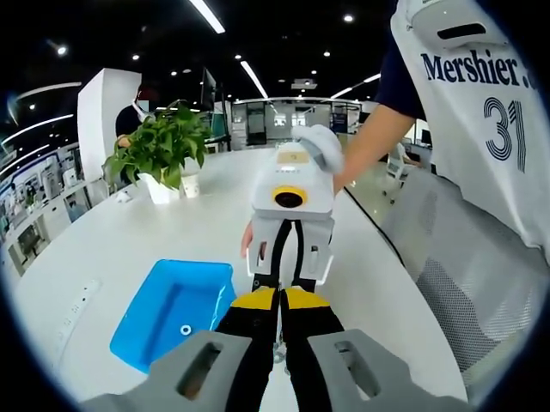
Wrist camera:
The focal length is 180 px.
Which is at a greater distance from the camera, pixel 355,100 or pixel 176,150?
pixel 355,100
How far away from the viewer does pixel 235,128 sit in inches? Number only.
205.9
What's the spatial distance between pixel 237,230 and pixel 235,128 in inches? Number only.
220.1
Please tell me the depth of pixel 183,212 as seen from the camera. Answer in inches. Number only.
19.1
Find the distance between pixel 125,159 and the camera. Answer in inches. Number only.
15.6
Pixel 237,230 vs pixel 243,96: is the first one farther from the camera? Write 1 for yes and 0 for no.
0
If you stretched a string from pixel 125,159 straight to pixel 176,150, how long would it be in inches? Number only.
7.0
